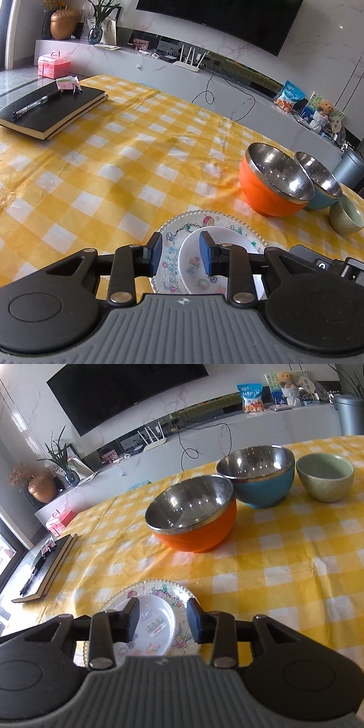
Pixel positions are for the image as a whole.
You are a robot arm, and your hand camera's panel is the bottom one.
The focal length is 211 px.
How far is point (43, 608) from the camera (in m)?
0.363
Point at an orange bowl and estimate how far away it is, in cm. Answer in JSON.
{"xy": [192, 515], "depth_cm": 28.9}
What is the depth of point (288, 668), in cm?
4.8
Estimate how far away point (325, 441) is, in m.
0.349
